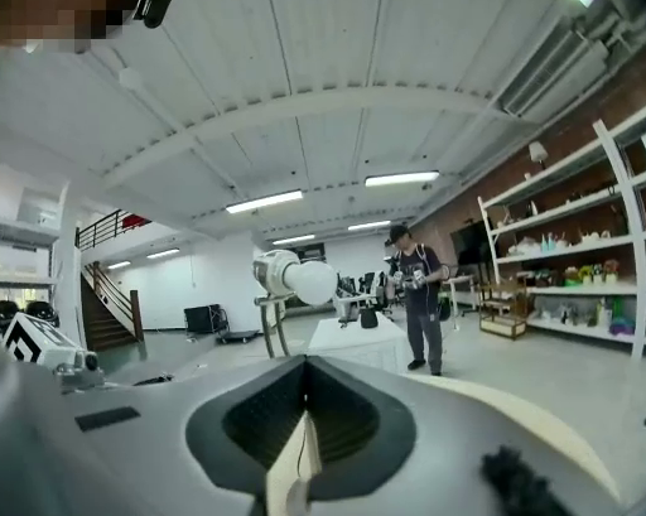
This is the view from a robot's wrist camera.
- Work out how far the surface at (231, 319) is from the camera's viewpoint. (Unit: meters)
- 4.345m
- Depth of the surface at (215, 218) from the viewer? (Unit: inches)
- 145.4in
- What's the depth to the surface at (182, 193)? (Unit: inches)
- 104.4in
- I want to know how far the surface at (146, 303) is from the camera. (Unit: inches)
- 166.2in
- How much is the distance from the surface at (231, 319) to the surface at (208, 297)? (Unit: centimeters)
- 84.9cm
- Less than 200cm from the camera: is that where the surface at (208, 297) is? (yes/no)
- no
